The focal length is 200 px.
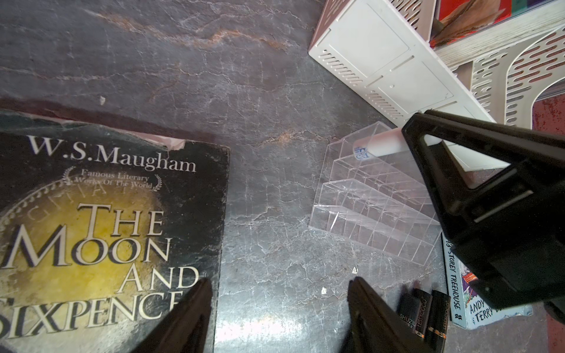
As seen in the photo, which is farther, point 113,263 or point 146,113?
point 146,113

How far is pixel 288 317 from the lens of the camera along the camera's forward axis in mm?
196

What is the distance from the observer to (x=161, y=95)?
0.168 metres

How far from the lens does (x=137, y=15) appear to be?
0.167 meters

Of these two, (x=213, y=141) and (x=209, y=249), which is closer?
(x=209, y=249)

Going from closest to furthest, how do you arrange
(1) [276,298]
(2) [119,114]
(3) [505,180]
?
1. (3) [505,180]
2. (2) [119,114]
3. (1) [276,298]

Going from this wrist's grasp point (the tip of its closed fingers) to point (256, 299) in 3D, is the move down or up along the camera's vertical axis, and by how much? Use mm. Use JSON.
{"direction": "down", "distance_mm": 57}

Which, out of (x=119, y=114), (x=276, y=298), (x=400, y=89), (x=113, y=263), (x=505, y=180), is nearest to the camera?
(x=505, y=180)

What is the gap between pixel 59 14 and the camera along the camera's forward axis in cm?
14.5

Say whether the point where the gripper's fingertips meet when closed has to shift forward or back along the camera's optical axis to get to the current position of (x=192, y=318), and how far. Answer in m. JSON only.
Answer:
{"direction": "back", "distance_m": 0.020}

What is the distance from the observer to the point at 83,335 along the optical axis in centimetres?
12.0

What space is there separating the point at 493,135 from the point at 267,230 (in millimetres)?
172

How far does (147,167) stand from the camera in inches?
5.60

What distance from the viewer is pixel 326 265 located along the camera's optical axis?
0.220 meters

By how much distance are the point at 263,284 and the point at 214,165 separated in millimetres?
115

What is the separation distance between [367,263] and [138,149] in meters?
0.262

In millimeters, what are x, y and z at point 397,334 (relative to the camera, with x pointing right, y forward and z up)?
(36, 61, -46)

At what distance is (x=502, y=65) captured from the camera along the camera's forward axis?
272mm

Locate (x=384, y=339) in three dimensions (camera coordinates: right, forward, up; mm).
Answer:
(34, 66, -51)

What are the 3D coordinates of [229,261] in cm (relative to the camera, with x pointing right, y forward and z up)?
(-4.6, 17.8, -7.2)

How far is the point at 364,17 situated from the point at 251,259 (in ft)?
0.769

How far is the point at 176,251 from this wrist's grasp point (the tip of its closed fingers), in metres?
0.090

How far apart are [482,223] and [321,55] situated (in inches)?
8.23

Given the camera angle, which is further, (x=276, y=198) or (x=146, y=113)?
(x=276, y=198)

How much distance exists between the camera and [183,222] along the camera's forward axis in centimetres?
14.8

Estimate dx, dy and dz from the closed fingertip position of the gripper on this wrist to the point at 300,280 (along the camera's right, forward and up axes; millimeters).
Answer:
(21, 110, -52)

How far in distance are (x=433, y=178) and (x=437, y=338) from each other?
0.264 metres
